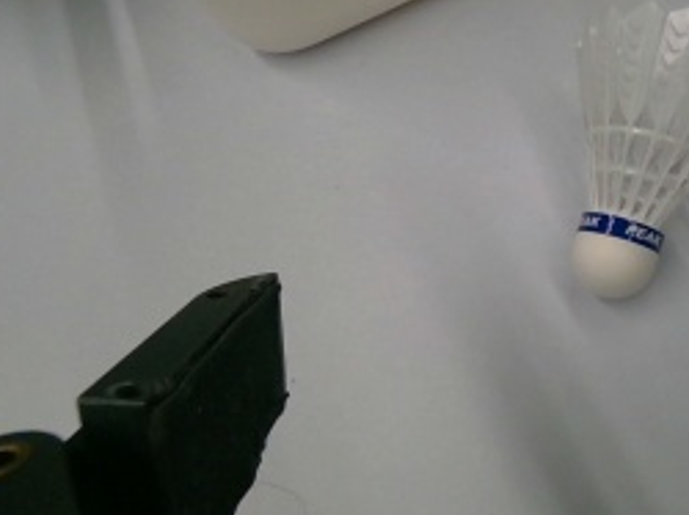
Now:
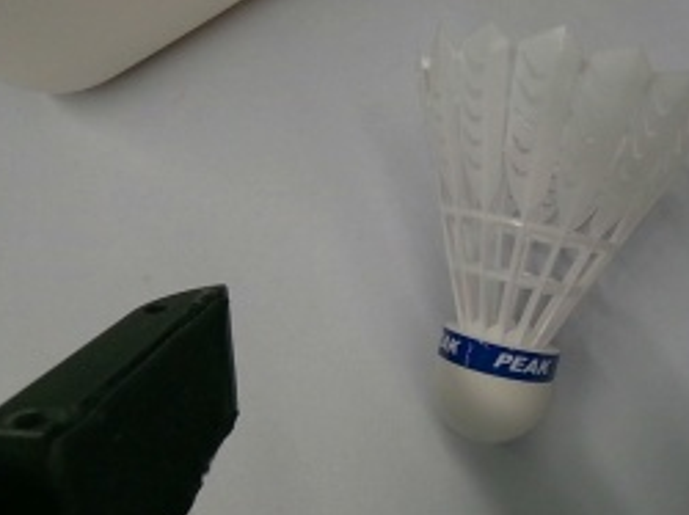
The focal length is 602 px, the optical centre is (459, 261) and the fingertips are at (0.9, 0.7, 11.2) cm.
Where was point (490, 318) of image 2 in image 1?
[623, 203]
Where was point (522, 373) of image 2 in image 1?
[643, 240]
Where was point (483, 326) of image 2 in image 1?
[617, 208]
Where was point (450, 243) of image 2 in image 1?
[596, 154]
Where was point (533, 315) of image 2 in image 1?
[653, 202]
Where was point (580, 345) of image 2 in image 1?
[671, 246]
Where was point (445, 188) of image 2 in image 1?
[598, 114]
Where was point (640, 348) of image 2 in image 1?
out of view
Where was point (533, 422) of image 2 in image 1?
[644, 284]
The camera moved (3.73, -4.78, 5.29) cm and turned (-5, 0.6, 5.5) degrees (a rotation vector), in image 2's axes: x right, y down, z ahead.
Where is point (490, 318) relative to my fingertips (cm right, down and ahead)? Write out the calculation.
Same point in image 1: (623, 203)
Lens distortion: small
Corrected for the turn = (623, 203) rotated by (5, -0.6, -5.5) degrees = (609, 134)
Disparity in y = 134 - 318 = -184 px
Pixels from centre = 134 - 261 = -127 px
Depth = (focal length · move down - pixels from centre · move ahead) / disparity = (602 · (-4.78) - (-127) · 5.29) / (-184) = (-2877.56 - (-671.83)) / (-184) = -2205.73 / (-184) = 12.0 cm
Right of the camera = (x - centre x) · depth / focal length = (490 - 459) · 12.0 / 602 = 0.6 cm
Down from the camera = (y - centre y) · depth / focal length = (318 - 261) · 12.0 / 602 = 1.1 cm
Offset = (right, down, depth) - fingertips = (0.6, 1.1, 12.0) - (0.9, 0.7, 11.2) = (-0.3, 0.4, 0.8) cm
If I closed now, would that point be between the fingertips? maybe
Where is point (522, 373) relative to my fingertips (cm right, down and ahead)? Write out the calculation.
Same point in image 1: (643, 240)
Lens distortion: small
Corrected for the turn = (643, 240) rotated by (5, -0.6, -5.5) degrees = (632, 170)
Disparity in y = 170 - 373 = -203 px
Pixels from centre = 170 - 261 = -91 px
Depth = (focal length · move down - pixels from centre · move ahead) / disparity = (602 · (-4.78) - (-91) · 5.29) / (-203) = (-2877.56 - (-481.39)) / (-203) = -2396.17 / (-203) = 11.8 cm
Right of the camera = (x - centre x) · depth / focal length = (522 - 459) · 11.8 / 602 = 1.2 cm
Down from the camera = (y - centre y) · depth / focal length = (373 - 261) · 11.8 / 602 = 2.2 cm
Offset = (right, down, depth) - fingertips = (1.2, 2.2, 11.8) - (0.9, 0.7, 11.2) = (0.3, 1.5, 0.6) cm
If I closed now, would that point be between the fingertips? maybe
